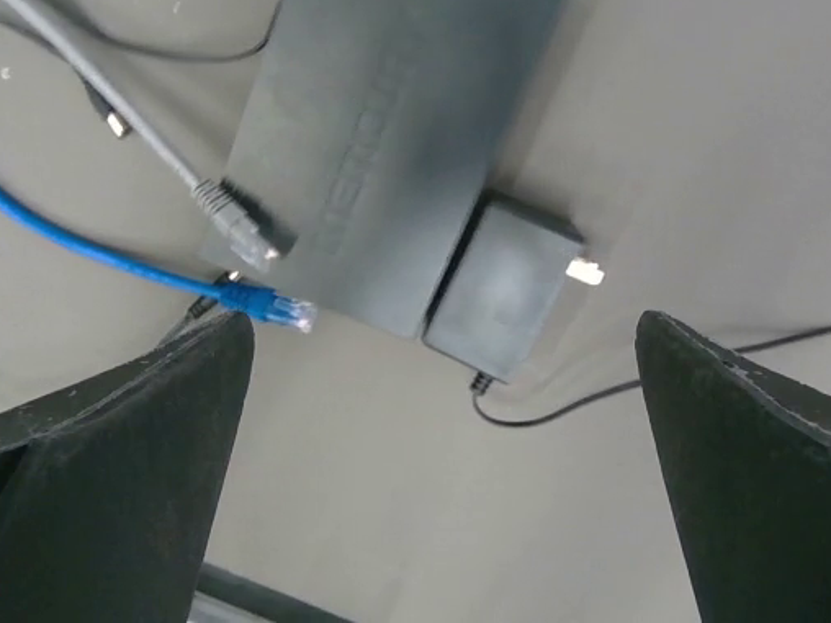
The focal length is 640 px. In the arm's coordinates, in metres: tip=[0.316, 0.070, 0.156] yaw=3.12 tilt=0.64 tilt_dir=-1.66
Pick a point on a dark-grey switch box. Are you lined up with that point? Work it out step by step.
Dark-grey switch box: pixel (411, 35)
Spot straight below the gripper: (433, 218)
Error right in the picture ≈ -0.009 m
Error up in the picture ≈ 0.072 m
Picture right, in the arm's axes = (cos(yaw), sin(yaw)) = (cos(3.12), sin(3.12)) = (-1.000, 0.022)
Picture up, in the arm's axes = (-sin(yaw), cos(yaw)) = (-0.022, -1.000)
Move = error right × picture right + error up × picture up = -0.009 × (-1.000, 0.022) + 0.072 × (-0.022, -1.000) = (0.007, -0.072) m
Target = tip + move = (0.316, 0.070) + (0.007, -0.072) = (0.323, -0.002) m
Distance to move = √(0.007² + (-0.072)²) = 0.072 m
Lined up (within 0.02 m)? 0.072 ≥ 0.02, so no
